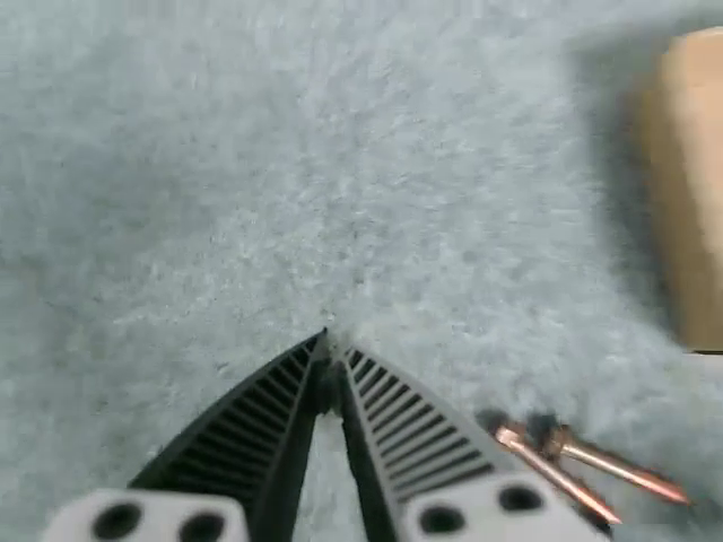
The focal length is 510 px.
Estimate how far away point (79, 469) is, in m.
0.31
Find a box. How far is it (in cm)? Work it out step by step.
Location: (696, 192)
Endpoints: (679, 36), (679, 338)
Span in pixels = 338 - 36 = 302 px
Actual span ≈ 15.1 cm
Distance = focal length × actual span / span in pixels = 510 × 15.1 / 302 = 25.5 cm
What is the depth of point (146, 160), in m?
0.33
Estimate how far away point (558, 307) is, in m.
0.28
